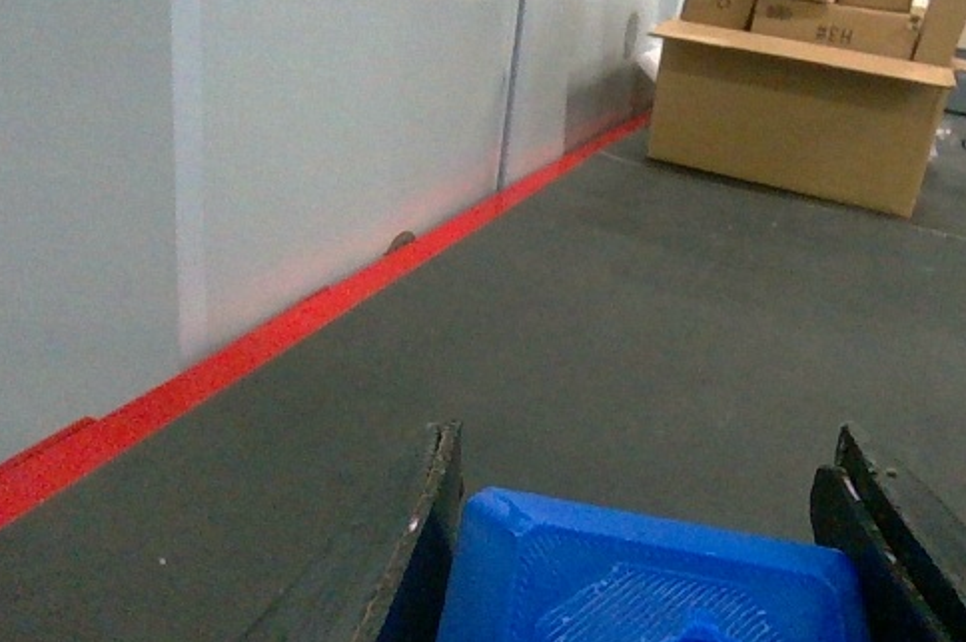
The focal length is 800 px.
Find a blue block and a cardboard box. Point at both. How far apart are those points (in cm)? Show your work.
Blue block: pixel (583, 607), depth ≈ 7.0 cm
Cardboard box: pixel (875, 32), depth ≈ 128.5 cm
Difference across the image ≈ 62.6 cm
Depth difference = 128.5 - 7.0 = 121.5 cm
Total distance = sqrt(difference across the image^2 + depth difference^2) = sqrt(62.6^2 + 121.5^2) = 136.7 cm
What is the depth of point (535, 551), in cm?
7.3
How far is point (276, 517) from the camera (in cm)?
47.5
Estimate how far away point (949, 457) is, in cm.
64.1
